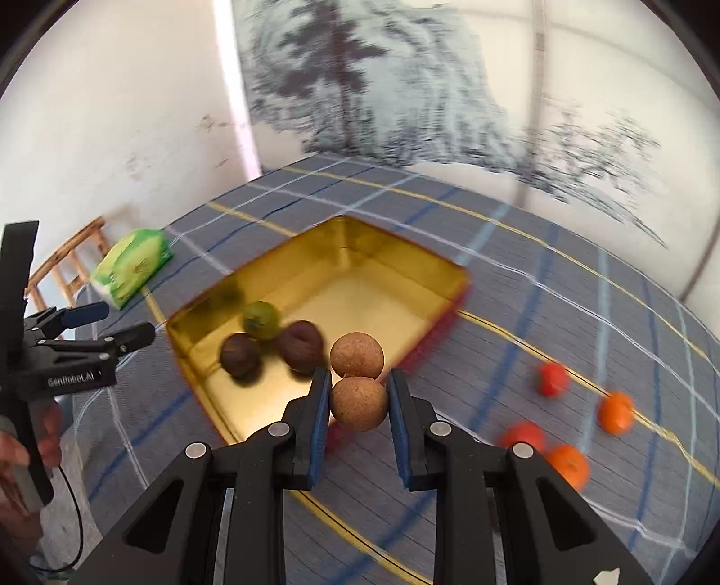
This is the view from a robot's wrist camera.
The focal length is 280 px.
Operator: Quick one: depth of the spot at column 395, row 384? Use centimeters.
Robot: The depth is 10.6 centimeters.
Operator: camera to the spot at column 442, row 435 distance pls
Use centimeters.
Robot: About 7.4 centimeters from the camera.
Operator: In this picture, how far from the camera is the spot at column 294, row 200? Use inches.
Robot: Roughly 18.8 inches.
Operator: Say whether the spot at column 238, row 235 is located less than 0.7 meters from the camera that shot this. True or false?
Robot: true
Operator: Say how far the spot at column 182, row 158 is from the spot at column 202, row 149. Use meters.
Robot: The distance is about 0.089 meters.
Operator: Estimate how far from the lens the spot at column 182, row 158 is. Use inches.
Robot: It's about 31.6 inches away.
